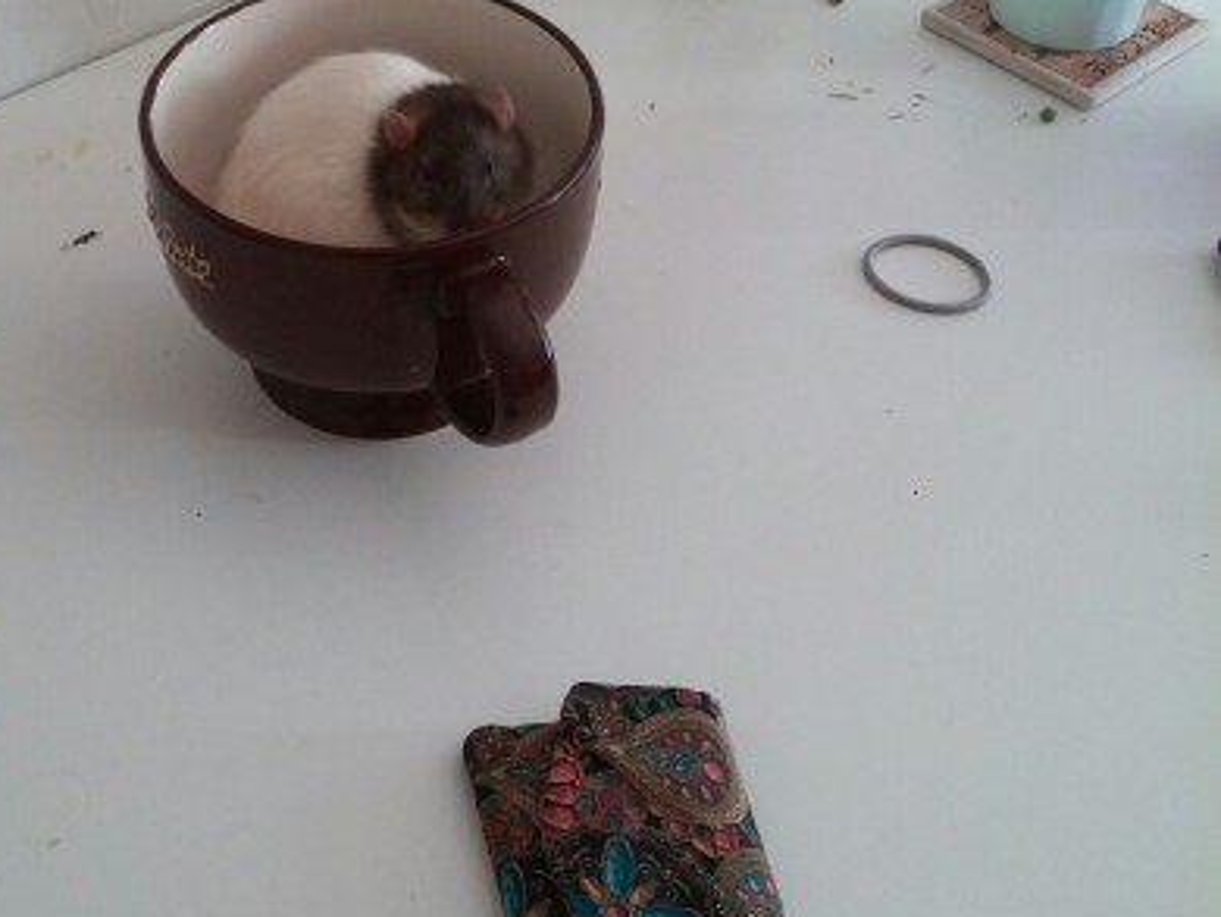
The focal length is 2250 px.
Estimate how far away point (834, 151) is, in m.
0.887
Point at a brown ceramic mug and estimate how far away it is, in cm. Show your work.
Pixel: (380, 295)
Endpoints: (245, 1), (518, 439)
Span in the image = √((518 − 245)² + (439 − 1)²) = 516 px
True span ≈ 16.5 cm
Depth = focal length × true span / span in the image = 2250 × 16.5 / 516 = 71.9 cm
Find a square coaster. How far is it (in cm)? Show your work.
Pixel: (1069, 64)
Endpoints: (925, 26), (1200, 42)
Span in the image = √((1200 − 925)² + (42 − 26)²) = 275 px
True span ≈ 11.3 cm
Depth = focal length × true span / span in the image = 2250 × 11.3 / 275 = 92.5 cm
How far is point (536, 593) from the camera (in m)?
0.729
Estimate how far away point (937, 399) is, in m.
0.785
